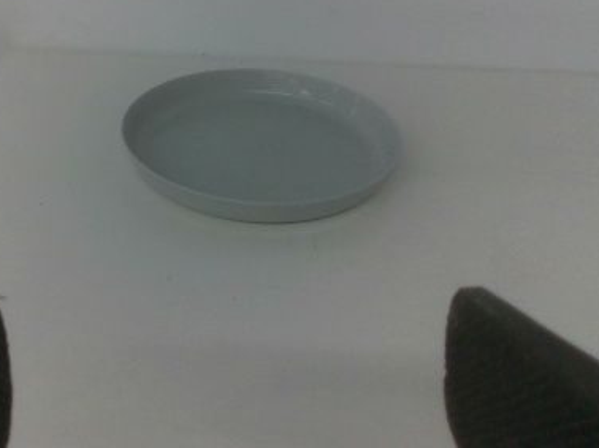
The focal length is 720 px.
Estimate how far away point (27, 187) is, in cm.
43.6
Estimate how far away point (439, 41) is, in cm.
60.3
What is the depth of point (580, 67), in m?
0.610
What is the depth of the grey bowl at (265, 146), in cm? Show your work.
True size: about 17.6 cm
Edge pixels: (127, 146), (400, 146)
Apparent size = 400 - 127 = 273 px
Depth = focal length * true size / apparent size = 720 * 17.6 / 273 = 46.4 cm
